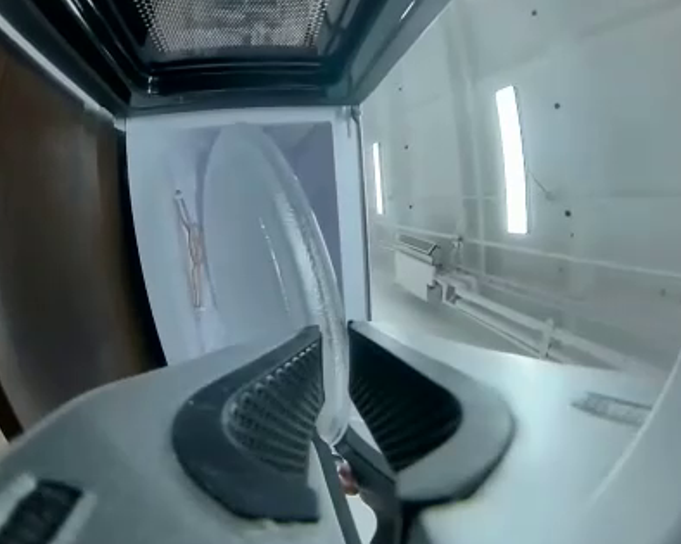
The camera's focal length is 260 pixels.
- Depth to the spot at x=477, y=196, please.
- 3078 millimetres
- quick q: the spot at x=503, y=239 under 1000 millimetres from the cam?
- no
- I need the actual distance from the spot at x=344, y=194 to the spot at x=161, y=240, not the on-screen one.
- 199 millimetres
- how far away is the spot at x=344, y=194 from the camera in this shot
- 268 millimetres
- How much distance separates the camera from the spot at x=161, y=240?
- 232 millimetres
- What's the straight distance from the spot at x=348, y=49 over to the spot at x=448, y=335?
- 3637 millimetres
